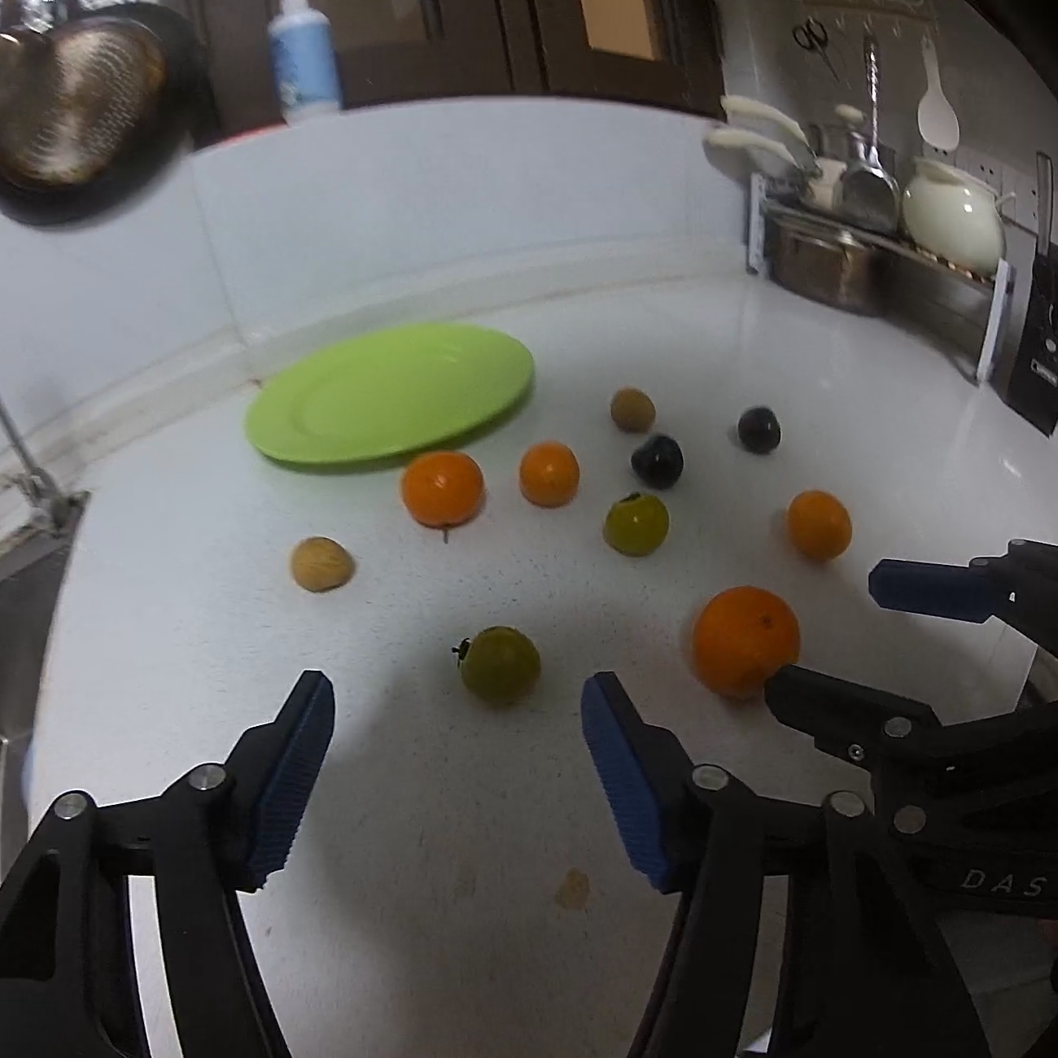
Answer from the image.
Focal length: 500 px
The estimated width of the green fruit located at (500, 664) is 27 mm.
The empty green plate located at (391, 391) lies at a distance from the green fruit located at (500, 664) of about 265 mm.
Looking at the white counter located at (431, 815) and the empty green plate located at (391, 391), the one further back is the empty green plate.
